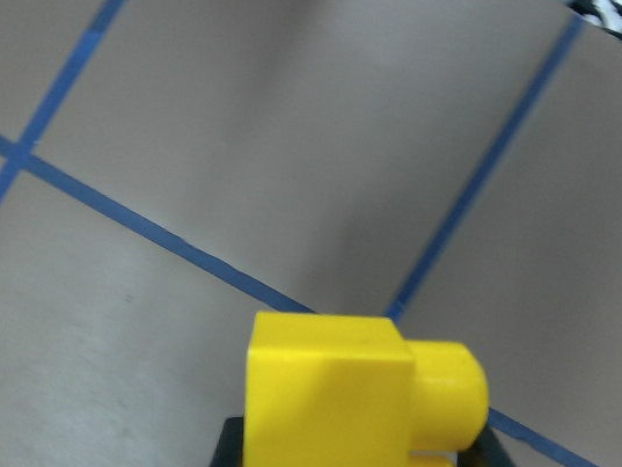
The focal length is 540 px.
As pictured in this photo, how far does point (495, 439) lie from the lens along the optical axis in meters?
0.136

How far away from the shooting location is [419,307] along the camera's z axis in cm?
32.6

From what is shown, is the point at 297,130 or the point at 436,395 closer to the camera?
the point at 436,395

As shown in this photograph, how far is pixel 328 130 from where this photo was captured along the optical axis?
1.053 ft

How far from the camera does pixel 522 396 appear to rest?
0.331m

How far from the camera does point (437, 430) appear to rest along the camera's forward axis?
0.130 metres

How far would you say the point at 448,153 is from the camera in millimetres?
326

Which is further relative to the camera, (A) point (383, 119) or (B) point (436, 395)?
(A) point (383, 119)

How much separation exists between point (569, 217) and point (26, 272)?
0.326m

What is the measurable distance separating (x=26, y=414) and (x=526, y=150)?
0.337 m

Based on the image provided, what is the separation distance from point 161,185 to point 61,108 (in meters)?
0.071

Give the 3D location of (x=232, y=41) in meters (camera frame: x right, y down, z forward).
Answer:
(-0.046, -0.112, 0.317)

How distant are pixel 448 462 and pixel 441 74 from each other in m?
0.245

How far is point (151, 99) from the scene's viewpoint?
314 millimetres

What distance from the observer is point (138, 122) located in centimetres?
31.4

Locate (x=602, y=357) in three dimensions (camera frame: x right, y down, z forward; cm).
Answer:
(18.4, 7.8, 33.4)

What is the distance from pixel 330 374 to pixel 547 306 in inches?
10.04

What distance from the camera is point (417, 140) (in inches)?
12.77

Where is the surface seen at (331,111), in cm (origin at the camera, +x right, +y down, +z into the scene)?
(1.2, -7.2, 32.1)

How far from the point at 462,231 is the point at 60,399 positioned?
0.259 m

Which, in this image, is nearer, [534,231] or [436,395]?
[436,395]
